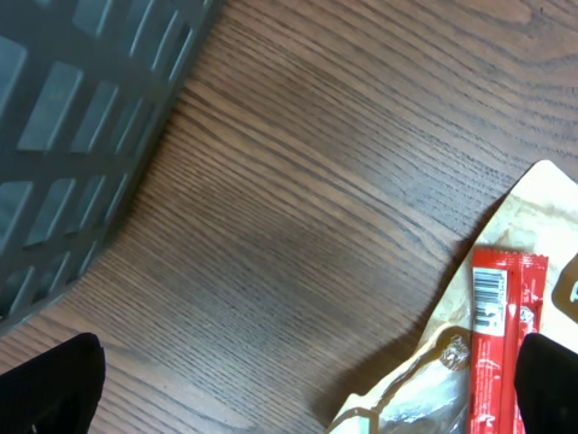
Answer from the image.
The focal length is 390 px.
Question: Estimate how far from the lens the spot at pixel (x=148, y=98) is. Give it in centimeters. Roughly is fine.
Answer: 18

Question: Report the depth difference of the spot at pixel (x=167, y=276) with respect to the spot at pixel (x=496, y=412). Give it in centimeters. Roughly is fine.
Answer: 5

Question: How far does the spot at pixel (x=472, y=166) lie from the point of view of this shot, in centimeters? Roughly is fine.
Answer: 21

Question: distance from camera to the spot at pixel (x=261, y=198), in centimeters? Roughly is fine.
Answer: 23

Question: i need the depth for the spot at pixel (x=253, y=98)
Give it in centimeters. Roughly is fine.
Answer: 22

Question: Checking: how far is the spot at pixel (x=407, y=110) from my camera right now, in centimeters? Roughly is fine.
Answer: 21

Question: how far between the spot at pixel (x=407, y=110) and the spot at pixel (x=261, y=198)
Give it in centimeters. Roughly is fine.
Answer: 10

